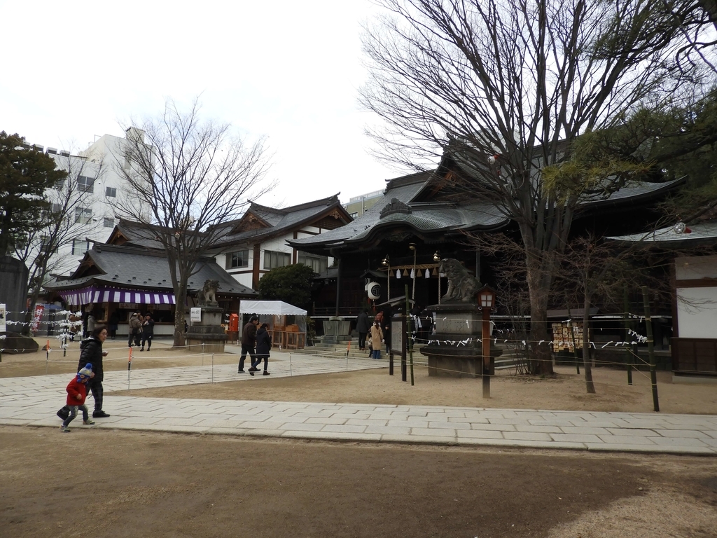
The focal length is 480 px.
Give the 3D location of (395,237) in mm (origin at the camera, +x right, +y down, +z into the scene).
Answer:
(1720, -1431, 21969)

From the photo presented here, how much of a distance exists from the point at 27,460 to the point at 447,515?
14.6 ft

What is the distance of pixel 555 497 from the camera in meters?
4.02

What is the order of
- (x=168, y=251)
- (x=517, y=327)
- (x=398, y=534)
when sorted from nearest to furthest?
(x=398, y=534)
(x=517, y=327)
(x=168, y=251)

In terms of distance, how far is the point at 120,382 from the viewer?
10898 millimetres

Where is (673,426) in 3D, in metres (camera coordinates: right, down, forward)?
(4.40, 2.19, 6.67)

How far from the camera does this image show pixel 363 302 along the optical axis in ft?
77.8

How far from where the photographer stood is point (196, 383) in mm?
10883

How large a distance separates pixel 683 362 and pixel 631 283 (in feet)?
7.55

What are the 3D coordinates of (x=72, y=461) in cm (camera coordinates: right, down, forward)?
(-301, 203, 504)

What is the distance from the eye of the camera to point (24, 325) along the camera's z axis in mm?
20078

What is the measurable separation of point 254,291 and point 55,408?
2355 cm

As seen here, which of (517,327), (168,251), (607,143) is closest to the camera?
(607,143)

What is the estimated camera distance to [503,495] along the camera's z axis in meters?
4.04

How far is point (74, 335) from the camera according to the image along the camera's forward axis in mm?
23531

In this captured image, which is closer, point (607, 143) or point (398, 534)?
point (398, 534)

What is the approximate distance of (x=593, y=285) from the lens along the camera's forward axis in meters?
9.52

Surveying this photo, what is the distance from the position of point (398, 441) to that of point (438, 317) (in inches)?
253

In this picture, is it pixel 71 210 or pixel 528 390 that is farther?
pixel 71 210

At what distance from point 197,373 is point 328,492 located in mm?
9449

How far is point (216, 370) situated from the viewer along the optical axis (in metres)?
13.3

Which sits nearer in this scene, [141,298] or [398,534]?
[398,534]

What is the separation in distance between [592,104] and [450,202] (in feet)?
36.5
